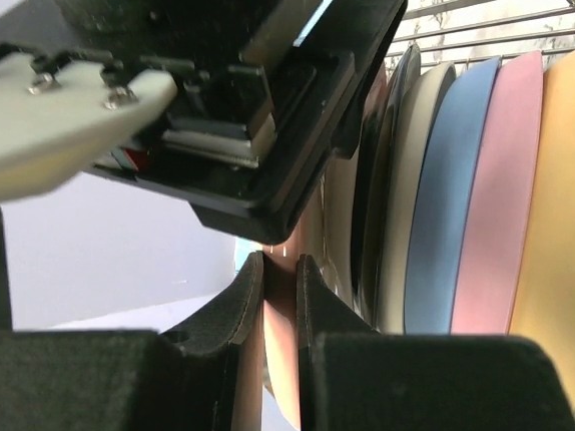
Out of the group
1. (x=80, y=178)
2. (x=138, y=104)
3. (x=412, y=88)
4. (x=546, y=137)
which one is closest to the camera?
(x=138, y=104)

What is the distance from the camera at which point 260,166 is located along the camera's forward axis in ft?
0.250

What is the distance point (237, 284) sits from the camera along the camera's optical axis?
0.356ft

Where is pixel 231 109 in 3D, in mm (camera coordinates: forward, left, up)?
(70, 10, 19)

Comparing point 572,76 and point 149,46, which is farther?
point 572,76

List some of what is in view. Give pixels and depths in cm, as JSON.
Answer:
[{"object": "pink plate", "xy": [500, 188], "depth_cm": 15.0}, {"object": "yellow-orange plate", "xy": [571, 188], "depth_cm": 13.3}, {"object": "blue plate", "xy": [450, 197], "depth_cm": 16.7}]

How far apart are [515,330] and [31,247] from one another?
687mm

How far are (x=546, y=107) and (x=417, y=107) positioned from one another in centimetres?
6.1

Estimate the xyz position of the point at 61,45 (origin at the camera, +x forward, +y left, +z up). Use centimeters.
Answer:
(8.5, 4.9, 3.7)

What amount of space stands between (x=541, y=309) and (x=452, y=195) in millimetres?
55

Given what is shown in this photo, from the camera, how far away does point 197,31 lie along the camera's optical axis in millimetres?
75

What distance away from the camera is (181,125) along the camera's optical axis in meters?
0.075

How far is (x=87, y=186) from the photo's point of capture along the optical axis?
2.127ft

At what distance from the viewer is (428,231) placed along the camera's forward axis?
0.578 ft

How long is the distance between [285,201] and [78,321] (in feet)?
2.459

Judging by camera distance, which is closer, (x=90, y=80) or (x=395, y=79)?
(x=90, y=80)

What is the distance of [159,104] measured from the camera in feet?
0.238

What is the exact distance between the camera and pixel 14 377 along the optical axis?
33 millimetres
